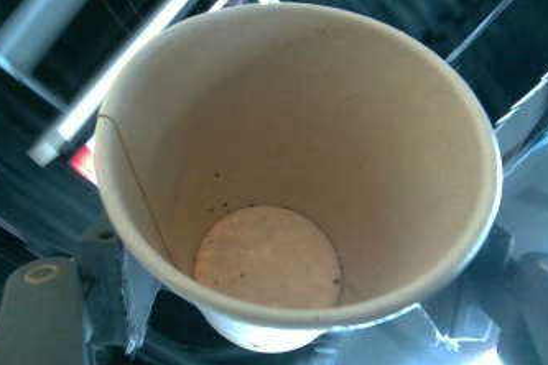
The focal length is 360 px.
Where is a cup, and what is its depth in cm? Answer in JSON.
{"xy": [293, 176], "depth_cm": 13.6}
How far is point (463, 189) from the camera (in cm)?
6.7
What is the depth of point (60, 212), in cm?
223.2
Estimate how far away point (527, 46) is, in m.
2.250
